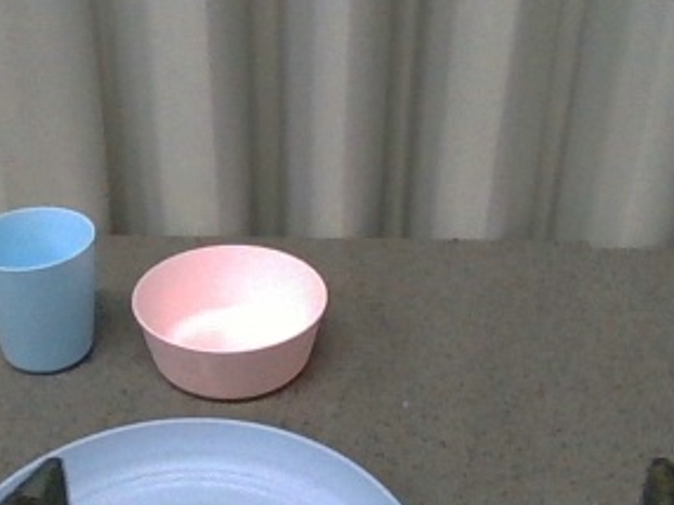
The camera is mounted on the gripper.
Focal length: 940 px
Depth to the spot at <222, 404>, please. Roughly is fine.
The depth is 56cm.
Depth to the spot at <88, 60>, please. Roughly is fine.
The depth is 69cm.
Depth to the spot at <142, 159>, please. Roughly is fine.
The depth is 74cm.
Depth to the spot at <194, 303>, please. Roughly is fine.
The depth is 63cm.
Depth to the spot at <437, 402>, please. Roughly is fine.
The depth is 57cm.
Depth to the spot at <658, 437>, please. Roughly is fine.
The depth is 55cm.
